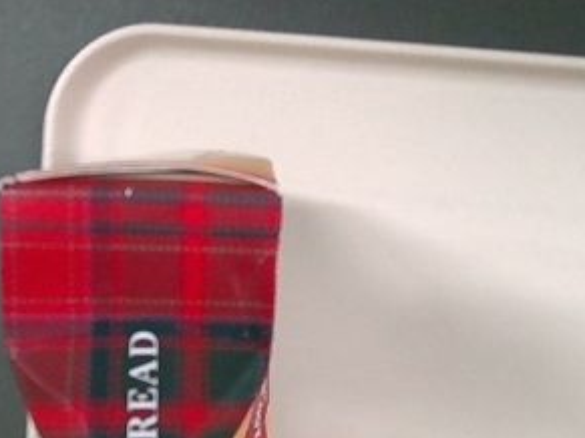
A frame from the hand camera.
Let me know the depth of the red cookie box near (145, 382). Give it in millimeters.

112 mm

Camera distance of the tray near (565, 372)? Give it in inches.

10.3 in

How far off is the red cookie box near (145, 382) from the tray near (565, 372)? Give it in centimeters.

18.8 cm

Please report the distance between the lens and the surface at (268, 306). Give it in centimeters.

11.9 cm

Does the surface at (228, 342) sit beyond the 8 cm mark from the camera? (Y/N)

Y

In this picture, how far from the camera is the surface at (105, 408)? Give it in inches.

4.3 in

